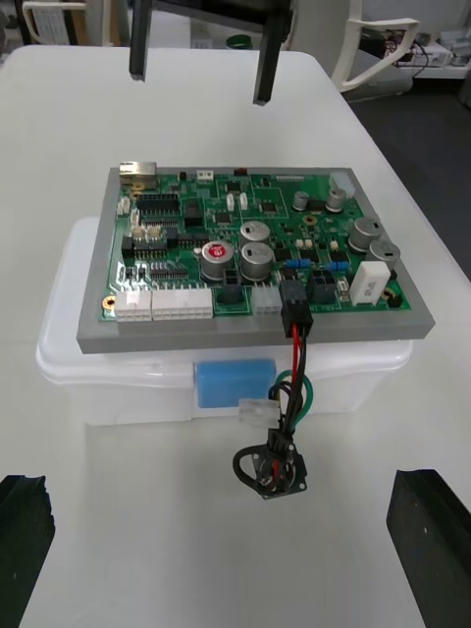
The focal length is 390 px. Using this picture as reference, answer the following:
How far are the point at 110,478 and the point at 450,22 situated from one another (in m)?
3.848

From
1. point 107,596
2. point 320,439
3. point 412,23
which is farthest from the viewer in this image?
point 412,23

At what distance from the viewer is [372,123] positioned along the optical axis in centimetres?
264.0

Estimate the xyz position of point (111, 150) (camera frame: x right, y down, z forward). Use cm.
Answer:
(-19.4, -26.0, 61.5)

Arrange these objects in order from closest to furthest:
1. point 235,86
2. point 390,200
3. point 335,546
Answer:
point 335,546 < point 390,200 < point 235,86

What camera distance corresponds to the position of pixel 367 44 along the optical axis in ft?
7.085

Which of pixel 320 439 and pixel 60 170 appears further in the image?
pixel 60 170

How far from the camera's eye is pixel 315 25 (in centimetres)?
147.1

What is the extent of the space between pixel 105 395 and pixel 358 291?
182 millimetres

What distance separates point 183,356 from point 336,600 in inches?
7.51

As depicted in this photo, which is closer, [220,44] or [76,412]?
[76,412]

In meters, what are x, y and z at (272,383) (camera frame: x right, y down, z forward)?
(0.025, 0.045, 0.245)

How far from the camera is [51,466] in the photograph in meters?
0.299

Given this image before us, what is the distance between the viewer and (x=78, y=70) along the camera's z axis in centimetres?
83.7

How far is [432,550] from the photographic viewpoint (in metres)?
0.084

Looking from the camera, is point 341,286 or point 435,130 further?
point 435,130

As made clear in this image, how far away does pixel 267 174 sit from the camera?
0.984 feet

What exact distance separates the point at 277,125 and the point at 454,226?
5.206 ft

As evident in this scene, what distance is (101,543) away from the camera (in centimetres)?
26.7

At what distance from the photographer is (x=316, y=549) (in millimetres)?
270

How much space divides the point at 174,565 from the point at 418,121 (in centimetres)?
316.3

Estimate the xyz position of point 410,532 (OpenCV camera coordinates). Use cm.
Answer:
(4.4, 5.5, 9.5)

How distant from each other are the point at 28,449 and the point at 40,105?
0.672m
